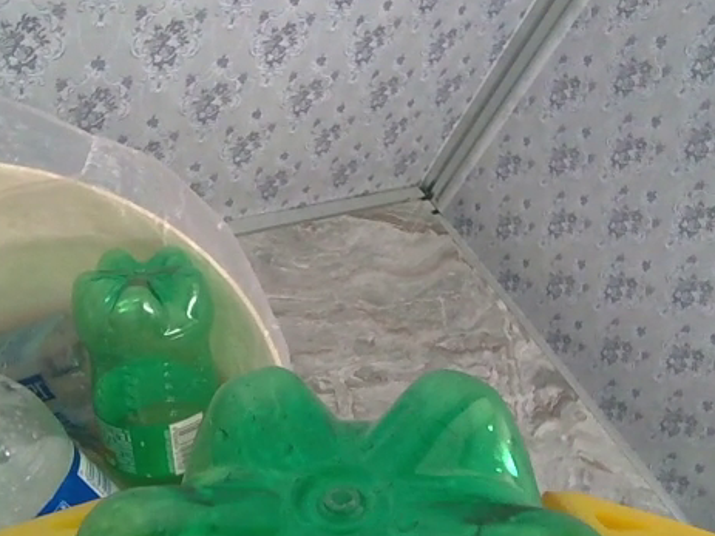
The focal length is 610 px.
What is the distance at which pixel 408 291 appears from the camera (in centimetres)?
77.9

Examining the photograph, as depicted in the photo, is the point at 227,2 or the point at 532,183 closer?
the point at 227,2

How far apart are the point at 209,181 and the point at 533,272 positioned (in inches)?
19.04

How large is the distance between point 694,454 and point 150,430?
73.2 cm

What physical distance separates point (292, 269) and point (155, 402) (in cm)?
45.8

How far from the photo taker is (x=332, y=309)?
2.325 ft

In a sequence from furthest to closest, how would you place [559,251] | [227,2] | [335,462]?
[559,251], [227,2], [335,462]

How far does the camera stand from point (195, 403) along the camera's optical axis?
0.921 feet

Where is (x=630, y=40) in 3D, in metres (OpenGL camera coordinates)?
(0.317, 0.263, -0.728)

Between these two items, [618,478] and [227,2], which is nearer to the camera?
[227,2]

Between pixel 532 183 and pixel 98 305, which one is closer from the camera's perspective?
pixel 98 305

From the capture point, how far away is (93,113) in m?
0.531

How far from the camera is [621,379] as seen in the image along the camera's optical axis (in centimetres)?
82.0

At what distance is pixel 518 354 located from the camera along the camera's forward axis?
30.86 inches

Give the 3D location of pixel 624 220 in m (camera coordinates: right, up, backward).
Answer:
(0.335, 0.059, -0.776)

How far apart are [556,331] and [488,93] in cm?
35.0

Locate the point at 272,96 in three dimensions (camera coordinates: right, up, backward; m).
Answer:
(-0.089, 0.179, -0.642)

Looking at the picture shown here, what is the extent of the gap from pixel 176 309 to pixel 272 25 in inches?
15.45

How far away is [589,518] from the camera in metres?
0.078

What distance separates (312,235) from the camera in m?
0.778

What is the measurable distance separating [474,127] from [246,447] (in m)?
0.867

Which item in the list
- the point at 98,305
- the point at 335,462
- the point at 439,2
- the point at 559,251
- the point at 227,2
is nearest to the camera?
the point at 335,462

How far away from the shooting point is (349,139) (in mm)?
780
